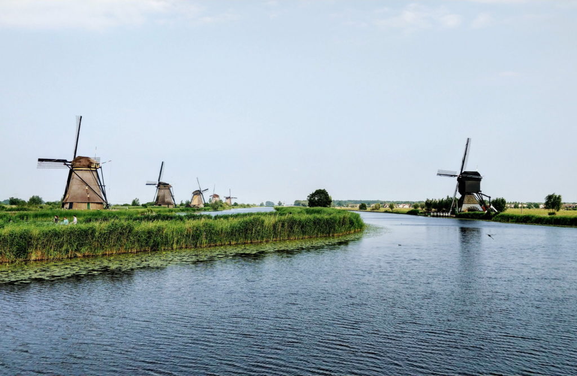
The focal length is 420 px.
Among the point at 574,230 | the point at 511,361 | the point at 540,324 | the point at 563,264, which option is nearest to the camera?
the point at 511,361

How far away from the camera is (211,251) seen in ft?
84.4

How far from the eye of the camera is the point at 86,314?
12.3m

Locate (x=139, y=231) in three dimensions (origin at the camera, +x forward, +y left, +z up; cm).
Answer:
(2470, 873, -258)

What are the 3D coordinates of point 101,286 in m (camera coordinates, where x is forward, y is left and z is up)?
(15.93, 7.06, -3.70)

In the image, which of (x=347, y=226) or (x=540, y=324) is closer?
(x=540, y=324)

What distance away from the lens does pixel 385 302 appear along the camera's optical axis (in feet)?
45.0

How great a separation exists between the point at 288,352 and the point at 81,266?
47.2 feet

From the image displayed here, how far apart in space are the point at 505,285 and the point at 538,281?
6.77 ft

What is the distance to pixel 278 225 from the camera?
32625mm

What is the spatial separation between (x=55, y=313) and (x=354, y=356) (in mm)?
8863

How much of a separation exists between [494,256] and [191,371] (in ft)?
74.4

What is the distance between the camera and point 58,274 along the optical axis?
17.9 metres

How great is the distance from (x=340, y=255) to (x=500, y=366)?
54.7ft

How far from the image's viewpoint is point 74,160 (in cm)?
5303

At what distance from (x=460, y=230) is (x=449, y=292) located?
121ft

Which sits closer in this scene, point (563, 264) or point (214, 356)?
point (214, 356)

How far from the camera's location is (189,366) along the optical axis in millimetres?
8609

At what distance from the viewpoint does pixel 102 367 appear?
28.2ft

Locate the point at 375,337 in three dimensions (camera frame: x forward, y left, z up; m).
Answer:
(10.34, -2.13, -3.67)

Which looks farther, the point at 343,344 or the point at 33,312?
the point at 33,312

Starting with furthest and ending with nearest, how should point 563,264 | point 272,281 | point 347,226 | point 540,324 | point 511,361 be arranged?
1. point 347,226
2. point 563,264
3. point 272,281
4. point 540,324
5. point 511,361

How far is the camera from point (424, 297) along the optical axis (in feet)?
47.6
